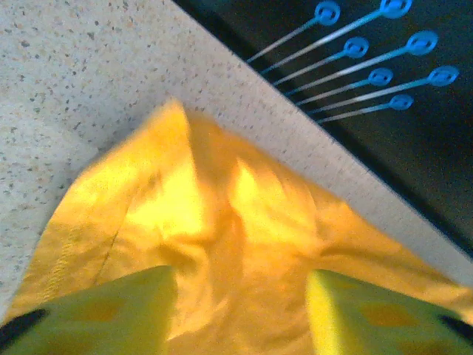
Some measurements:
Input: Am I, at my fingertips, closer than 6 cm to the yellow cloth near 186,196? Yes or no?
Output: No
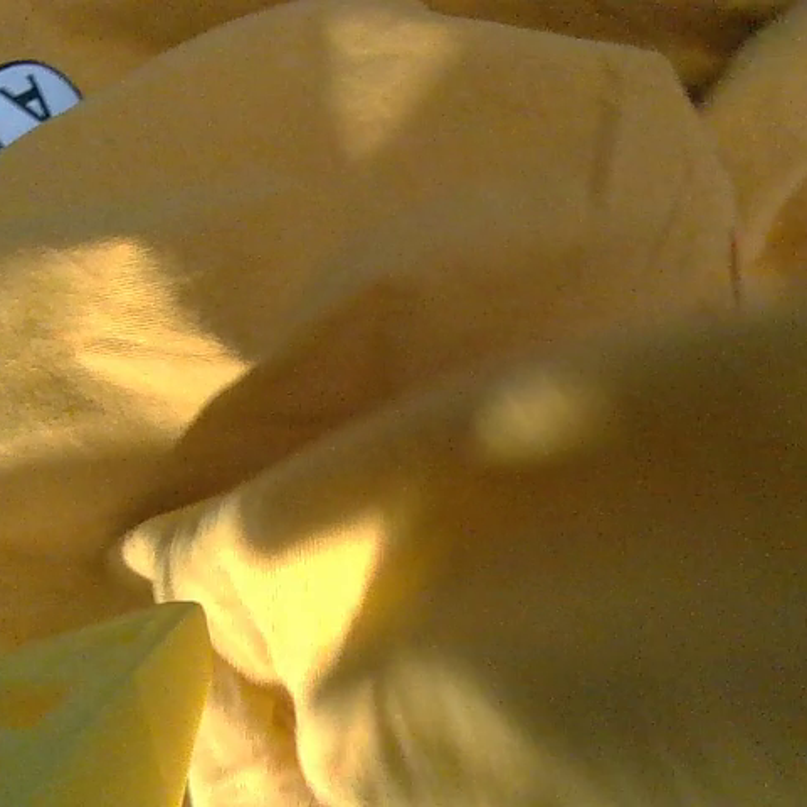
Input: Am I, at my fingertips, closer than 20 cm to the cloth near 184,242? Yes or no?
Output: Yes
